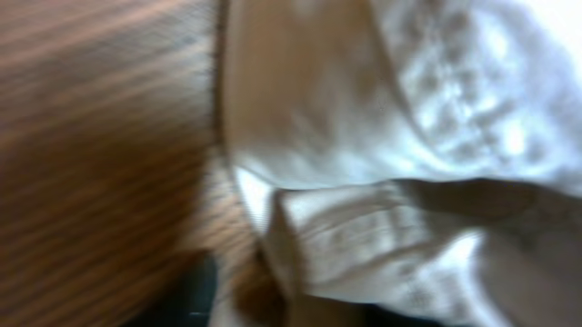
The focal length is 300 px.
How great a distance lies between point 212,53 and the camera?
0.092 meters

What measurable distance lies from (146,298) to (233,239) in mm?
32

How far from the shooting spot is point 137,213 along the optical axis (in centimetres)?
9.0

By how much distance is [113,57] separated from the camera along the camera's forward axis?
8.3 centimetres

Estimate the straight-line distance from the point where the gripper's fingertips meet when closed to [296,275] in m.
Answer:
0.009

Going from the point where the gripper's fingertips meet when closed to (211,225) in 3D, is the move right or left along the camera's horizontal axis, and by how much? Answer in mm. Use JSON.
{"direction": "left", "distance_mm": 26}

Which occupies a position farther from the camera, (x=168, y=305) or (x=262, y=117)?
(x=262, y=117)

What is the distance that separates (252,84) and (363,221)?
57mm

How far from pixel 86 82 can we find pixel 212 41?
37 mm

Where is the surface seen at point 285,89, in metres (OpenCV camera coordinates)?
(-0.002, -0.020, 0.081)

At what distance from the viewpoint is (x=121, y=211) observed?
0.290 ft

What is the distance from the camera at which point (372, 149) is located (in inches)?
2.95

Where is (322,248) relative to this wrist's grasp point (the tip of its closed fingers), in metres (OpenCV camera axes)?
(0.011, -0.006, 0.002)

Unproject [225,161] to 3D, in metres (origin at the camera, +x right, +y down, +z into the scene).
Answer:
(-0.022, -0.001, 0.098)

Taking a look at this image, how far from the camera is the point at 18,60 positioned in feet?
0.250

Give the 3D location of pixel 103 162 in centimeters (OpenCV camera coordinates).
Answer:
(-5.5, -0.1, 8.5)

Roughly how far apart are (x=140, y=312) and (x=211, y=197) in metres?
0.043

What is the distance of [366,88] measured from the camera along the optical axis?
7.2 centimetres

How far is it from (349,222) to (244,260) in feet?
0.129

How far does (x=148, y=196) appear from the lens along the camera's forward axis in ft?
0.298

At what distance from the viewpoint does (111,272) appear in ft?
0.294

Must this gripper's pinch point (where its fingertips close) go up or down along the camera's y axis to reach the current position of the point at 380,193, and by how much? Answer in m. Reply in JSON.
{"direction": "up", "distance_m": 0.024}

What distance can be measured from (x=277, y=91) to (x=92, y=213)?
2.56 inches

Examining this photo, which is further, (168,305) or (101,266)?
(101,266)
